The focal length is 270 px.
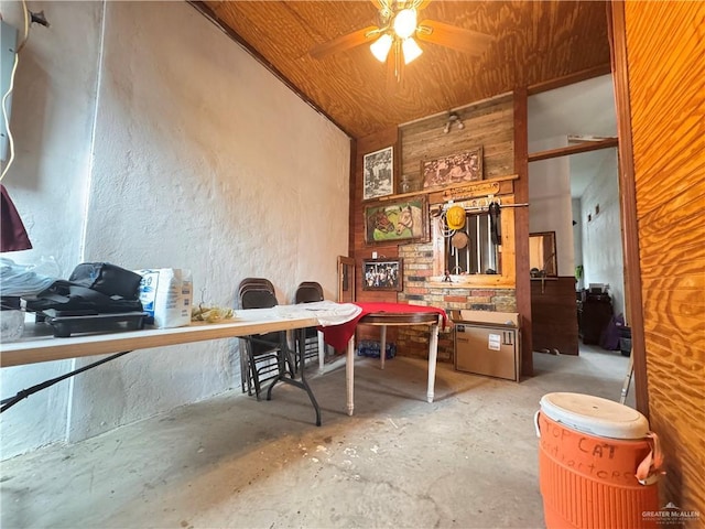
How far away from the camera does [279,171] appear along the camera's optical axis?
3.22m

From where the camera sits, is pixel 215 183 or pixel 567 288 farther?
pixel 567 288

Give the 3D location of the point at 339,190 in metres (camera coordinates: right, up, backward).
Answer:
(-0.20, 1.19, -4.34)

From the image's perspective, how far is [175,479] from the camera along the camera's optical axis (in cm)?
135

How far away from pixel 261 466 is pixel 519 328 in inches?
116

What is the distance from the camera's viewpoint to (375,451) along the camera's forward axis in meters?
1.60

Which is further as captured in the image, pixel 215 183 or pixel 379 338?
pixel 379 338

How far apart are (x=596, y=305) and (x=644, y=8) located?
219 inches

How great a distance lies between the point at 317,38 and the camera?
2795mm

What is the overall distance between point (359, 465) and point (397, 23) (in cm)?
283

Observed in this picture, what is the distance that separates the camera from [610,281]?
5.70m

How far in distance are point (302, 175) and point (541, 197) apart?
13.2 ft

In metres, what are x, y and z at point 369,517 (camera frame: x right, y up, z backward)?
(0.07, -1.07, -1.15)

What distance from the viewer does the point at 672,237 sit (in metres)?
0.97

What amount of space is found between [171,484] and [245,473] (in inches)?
13.3

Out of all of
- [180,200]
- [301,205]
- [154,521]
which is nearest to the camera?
[154,521]

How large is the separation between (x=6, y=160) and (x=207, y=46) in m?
1.88

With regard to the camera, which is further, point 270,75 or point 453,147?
point 453,147

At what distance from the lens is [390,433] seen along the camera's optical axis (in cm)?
180

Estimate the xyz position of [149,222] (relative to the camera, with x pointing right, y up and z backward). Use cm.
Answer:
(-153, 32, -204)

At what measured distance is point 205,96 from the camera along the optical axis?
2457 millimetres

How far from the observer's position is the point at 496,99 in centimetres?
363

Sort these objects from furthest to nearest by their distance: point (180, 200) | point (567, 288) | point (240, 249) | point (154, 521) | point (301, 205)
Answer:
point (567, 288) → point (301, 205) → point (240, 249) → point (180, 200) → point (154, 521)
